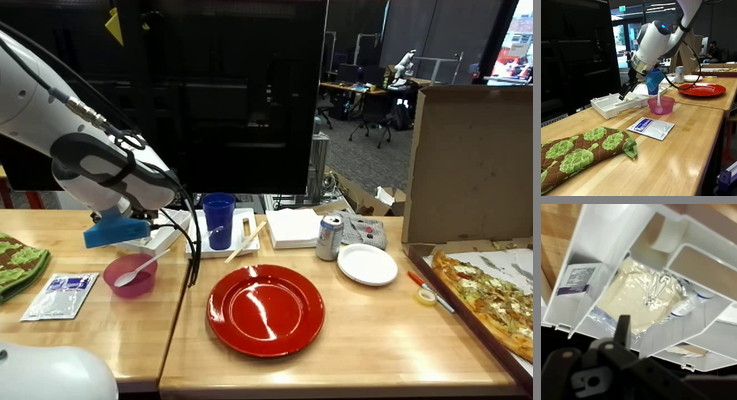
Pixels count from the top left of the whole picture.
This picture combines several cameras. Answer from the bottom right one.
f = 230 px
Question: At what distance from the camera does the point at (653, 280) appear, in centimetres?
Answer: roughly 17.2 cm

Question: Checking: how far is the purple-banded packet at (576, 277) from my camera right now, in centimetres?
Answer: roughly 22.2 cm

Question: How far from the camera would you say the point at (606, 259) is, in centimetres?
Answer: roughly 19.7 cm

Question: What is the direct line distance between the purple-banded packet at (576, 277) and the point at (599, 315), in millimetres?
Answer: roughly 60 mm

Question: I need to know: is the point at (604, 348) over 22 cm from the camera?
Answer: no

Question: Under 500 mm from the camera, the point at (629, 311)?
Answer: yes

